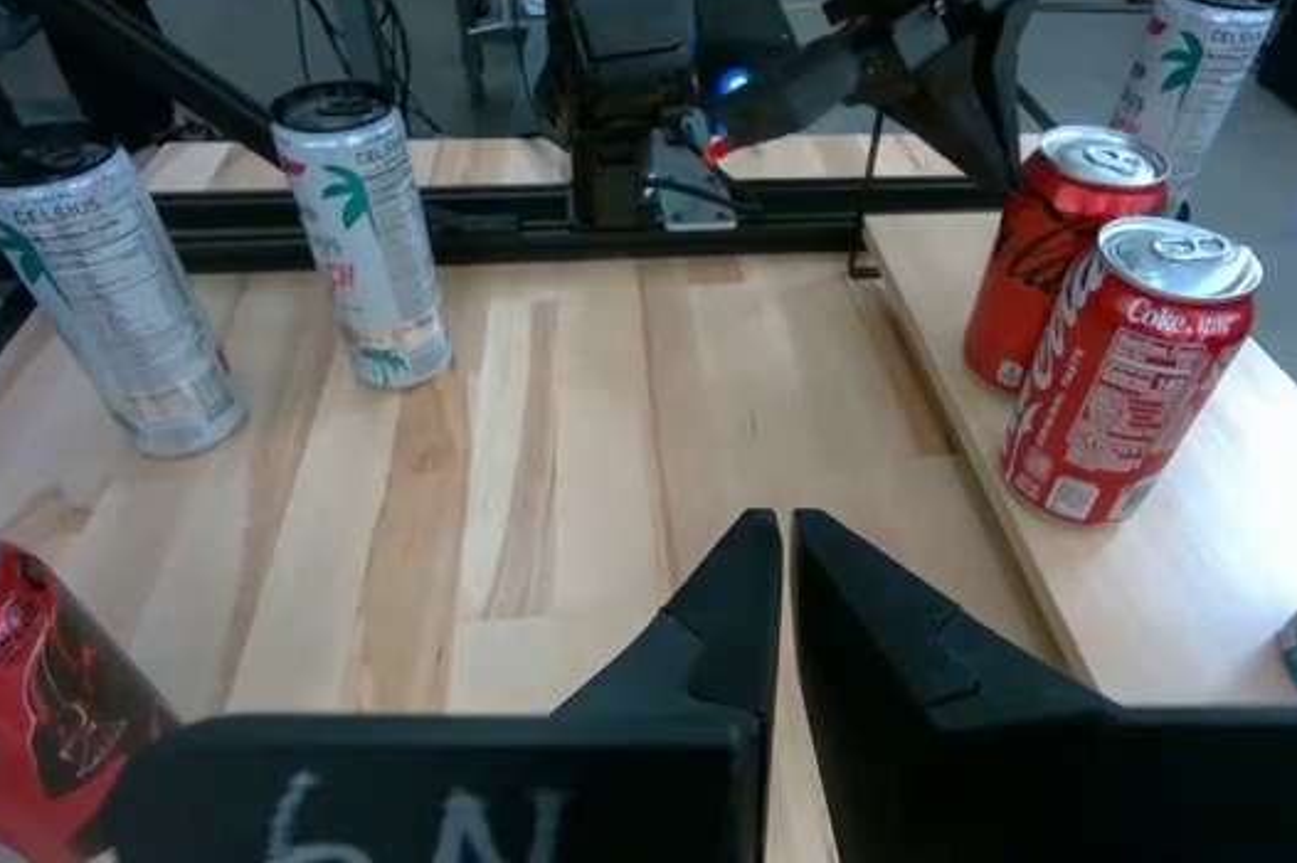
Query: If you cropped rows off the bottom of the photo one at a time, which of the Coke can at column 50, row 706 or the red can at column 1152, row 319 would disappear first?
Result: The Coke can
Query: Explaining to a person looking back at the camera: is the Coke can at column 50, row 706 on their left or right relative to the red can at column 1152, row 319?
Result: Right
Query: Would the NumPy slice img[:, img.shape[1] // 2:] include the Coke can at column 50, row 706?
Result: No
Query: Pushing a blind up over this picture from the bottom, which disappears first: the red can at column 1152, row 319 or the Coke can at column 50, row 706?
Result: The Coke can
Query: If you cut the photo in half but wanted to keep the red can at column 1152, row 319, which half would you throw away, left or right?
Result: Left
